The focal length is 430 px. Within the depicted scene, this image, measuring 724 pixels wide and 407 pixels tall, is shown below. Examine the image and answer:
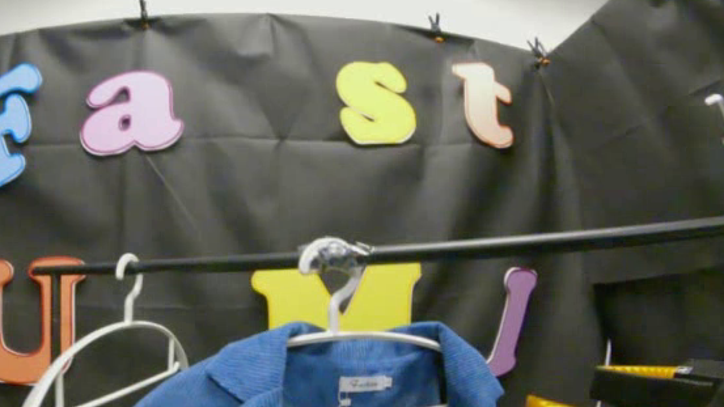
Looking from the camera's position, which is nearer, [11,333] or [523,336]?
[11,333]

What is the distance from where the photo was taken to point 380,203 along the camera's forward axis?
0.847 metres

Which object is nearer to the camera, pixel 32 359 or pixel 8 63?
pixel 32 359

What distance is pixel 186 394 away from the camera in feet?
0.840

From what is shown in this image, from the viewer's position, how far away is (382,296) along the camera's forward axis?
78.2cm

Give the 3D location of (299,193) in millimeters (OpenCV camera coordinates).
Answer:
(-119, -22, 795)

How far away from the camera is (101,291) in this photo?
0.615 m

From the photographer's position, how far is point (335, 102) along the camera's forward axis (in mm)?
878

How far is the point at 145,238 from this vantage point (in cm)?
67.9

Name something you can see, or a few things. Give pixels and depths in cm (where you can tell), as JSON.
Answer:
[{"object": "black rail", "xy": [422, 250], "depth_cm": 33.0}, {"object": "white hanger", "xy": [356, 338]}]

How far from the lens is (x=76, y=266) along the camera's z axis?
0.416 metres

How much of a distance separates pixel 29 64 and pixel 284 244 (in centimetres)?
72.4

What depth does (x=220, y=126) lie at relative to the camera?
78.5cm

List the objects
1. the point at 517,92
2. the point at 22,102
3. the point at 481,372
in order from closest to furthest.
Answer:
the point at 481,372 → the point at 22,102 → the point at 517,92

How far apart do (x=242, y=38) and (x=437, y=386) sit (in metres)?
0.862

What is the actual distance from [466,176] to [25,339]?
967mm

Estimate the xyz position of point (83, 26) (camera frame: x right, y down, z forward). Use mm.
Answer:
(-594, -512, 754)

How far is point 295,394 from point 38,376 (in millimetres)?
563
